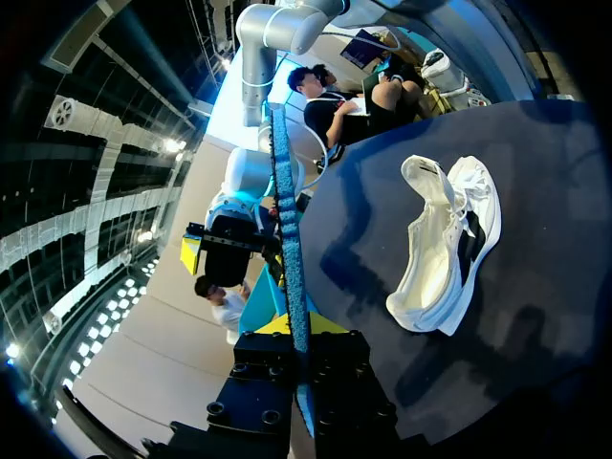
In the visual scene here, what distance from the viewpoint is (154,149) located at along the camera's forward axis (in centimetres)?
436.1

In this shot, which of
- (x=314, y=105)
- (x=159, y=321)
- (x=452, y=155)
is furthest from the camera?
(x=159, y=321)

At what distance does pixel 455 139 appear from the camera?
0.320 m

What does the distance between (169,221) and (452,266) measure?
7.356 metres

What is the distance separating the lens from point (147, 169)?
14.709ft

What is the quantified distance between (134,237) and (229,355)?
19.038 ft

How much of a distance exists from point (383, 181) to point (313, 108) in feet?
3.460

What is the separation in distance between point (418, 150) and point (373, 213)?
0.710ft

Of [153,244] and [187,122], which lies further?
[153,244]

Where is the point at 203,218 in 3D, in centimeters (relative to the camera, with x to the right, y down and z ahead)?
(-129.5, -20.0, 236.3)

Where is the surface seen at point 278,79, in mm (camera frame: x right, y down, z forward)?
(-229, -1380, 1414)

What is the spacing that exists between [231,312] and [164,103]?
18.677 feet

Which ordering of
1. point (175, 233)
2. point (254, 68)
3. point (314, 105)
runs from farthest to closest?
point (175, 233) → point (314, 105) → point (254, 68)

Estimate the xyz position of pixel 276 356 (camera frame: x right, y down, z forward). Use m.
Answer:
(-0.011, 0.048, 0.069)

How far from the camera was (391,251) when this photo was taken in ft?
1.338

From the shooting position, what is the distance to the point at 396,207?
451mm

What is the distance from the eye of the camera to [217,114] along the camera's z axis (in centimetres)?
164.3

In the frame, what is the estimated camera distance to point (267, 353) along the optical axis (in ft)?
0.225

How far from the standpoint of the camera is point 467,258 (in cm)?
19.2

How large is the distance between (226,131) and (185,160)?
15.872 ft

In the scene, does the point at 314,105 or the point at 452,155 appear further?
the point at 314,105

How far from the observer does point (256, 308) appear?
0.806m

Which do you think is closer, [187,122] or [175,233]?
[175,233]
